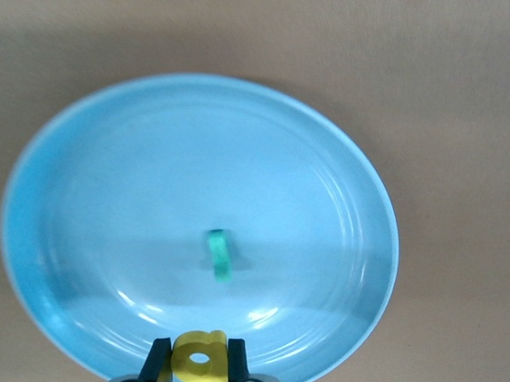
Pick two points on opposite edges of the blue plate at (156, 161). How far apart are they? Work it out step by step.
Physical size: about 19.0 cm
Edge pixels: (1, 216), (397, 242)
Apparent size = sqrt((397 - 1)^2 + (242 - 216)^2) = 397 px
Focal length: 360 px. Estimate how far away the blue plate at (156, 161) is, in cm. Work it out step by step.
Distance from the camera = focal length * physical size / apparent size = 360 * 19.0 / 397 = 17.2 cm
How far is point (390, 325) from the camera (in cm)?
22.7
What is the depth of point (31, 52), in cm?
15.8
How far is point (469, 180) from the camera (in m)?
0.179
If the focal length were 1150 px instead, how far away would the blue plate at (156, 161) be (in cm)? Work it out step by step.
Distance from the camera = focal length * physical size / apparent size = 1150 * 19.0 / 397 = 55.0 cm
